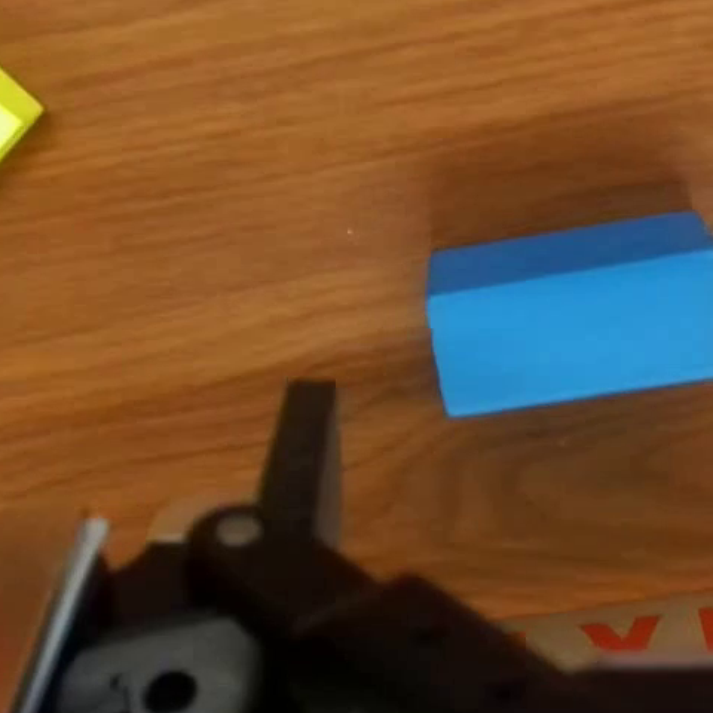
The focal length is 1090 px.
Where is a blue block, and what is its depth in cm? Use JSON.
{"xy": [577, 312], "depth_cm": 21.8}
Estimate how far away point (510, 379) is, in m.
0.224
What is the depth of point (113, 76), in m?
0.233
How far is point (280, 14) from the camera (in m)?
0.227
